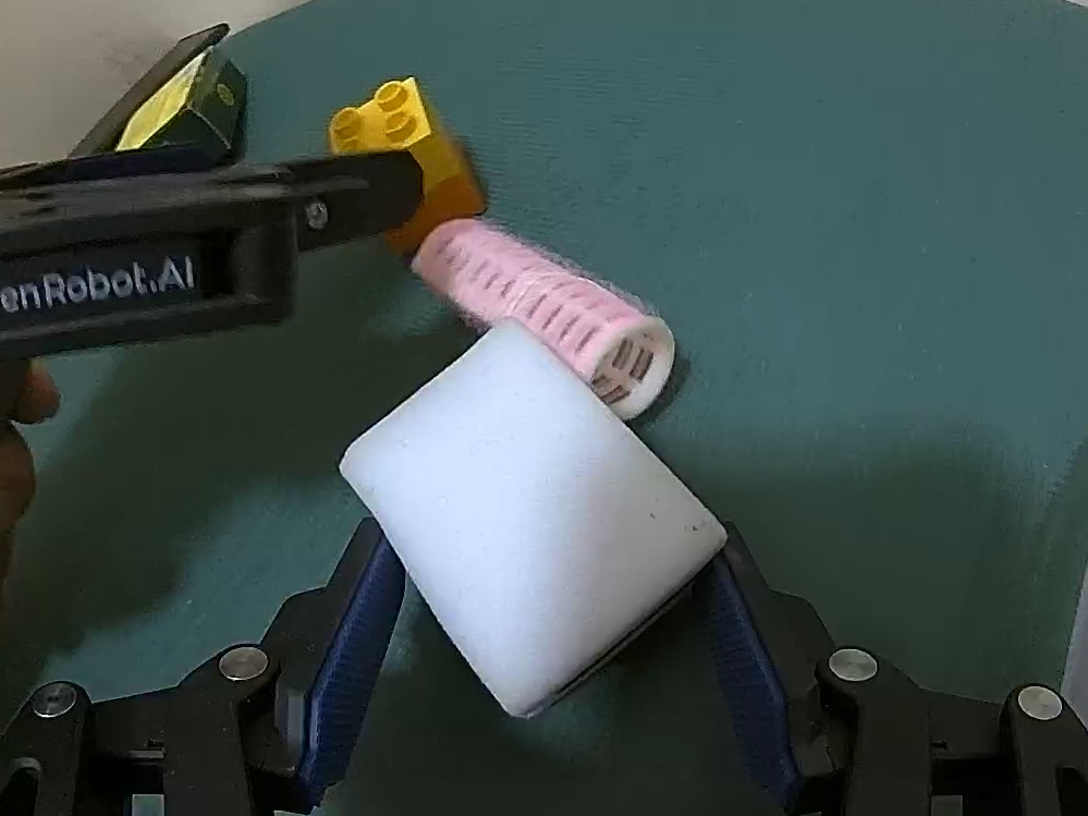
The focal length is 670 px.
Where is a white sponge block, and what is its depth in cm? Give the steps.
Location: (545, 536)
Edge pixels: (423, 596), (628, 427)
Size in pixels = sqrt((628 - 423)^2 + (596 - 427)^2) = 266 px
True size ≈ 4.3 cm
Depth = focal length * true size / size in pixels = 670 * 4.3 / 266 = 10.8 cm
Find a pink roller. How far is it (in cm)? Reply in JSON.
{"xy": [636, 340], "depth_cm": 13.2}
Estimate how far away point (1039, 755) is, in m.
0.05
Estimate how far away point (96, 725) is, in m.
0.06
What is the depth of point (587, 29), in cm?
22.6
